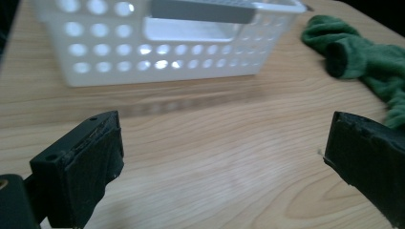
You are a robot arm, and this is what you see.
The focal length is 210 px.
The distance from the camera to the garment at 363,57 is 289 millimeters.
The distance between the lens and the basket at 163,43 is 159 millimeters.
Depth comparison of pixel 309,214 and pixel 247,29: the farther is pixel 247,29.
